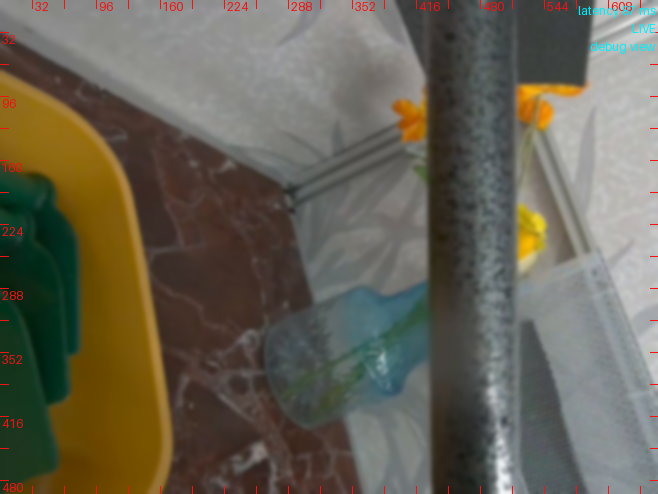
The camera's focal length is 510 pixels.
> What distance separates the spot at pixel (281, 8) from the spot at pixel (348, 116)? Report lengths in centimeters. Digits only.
20.9
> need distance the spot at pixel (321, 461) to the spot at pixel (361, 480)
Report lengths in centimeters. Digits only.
11.0
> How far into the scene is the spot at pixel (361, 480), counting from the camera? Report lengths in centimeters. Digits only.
67.4
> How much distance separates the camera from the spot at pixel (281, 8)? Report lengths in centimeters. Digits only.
55.5
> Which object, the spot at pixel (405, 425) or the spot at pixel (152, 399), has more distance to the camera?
spot at pixel (405, 425)
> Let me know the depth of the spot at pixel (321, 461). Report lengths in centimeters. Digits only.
59.6
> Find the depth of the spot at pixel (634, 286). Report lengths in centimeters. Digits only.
60.2
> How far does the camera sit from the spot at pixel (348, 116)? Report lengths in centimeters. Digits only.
74.4
